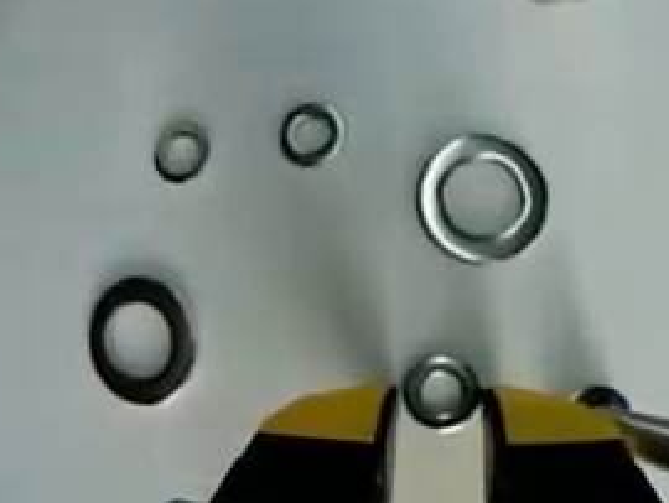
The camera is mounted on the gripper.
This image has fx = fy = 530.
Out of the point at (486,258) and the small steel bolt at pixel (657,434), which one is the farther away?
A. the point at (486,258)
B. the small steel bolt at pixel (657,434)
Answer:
A.
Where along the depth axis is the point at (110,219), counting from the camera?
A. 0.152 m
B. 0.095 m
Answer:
A.
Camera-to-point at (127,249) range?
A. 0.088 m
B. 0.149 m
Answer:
B.
